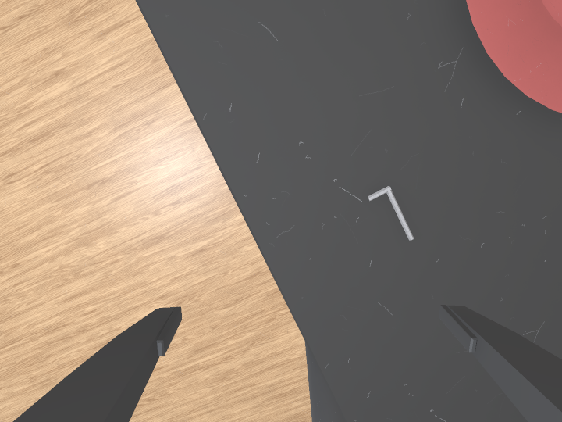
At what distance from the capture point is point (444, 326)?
28.4cm

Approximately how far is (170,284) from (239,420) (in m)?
0.60

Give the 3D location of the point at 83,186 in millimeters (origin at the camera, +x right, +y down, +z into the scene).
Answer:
(-625, -78, 1089)

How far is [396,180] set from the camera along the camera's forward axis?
0.835 ft

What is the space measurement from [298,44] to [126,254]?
1083 mm

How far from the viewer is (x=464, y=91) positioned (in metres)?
0.24

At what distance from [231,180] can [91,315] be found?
47.19 inches

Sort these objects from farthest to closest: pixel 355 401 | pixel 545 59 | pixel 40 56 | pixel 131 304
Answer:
pixel 131 304, pixel 40 56, pixel 355 401, pixel 545 59

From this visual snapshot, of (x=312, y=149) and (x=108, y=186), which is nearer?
(x=312, y=149)

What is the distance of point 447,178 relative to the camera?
0.832ft

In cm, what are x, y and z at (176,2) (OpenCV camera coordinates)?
(-6.9, -13.7, 22.7)

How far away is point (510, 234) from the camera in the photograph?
264mm

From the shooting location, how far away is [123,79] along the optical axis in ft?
3.31

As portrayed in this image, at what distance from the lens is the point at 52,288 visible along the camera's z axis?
3.871ft

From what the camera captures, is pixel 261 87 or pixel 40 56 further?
pixel 40 56

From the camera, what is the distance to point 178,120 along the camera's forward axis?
3.395 ft

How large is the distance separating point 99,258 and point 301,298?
1.07 m
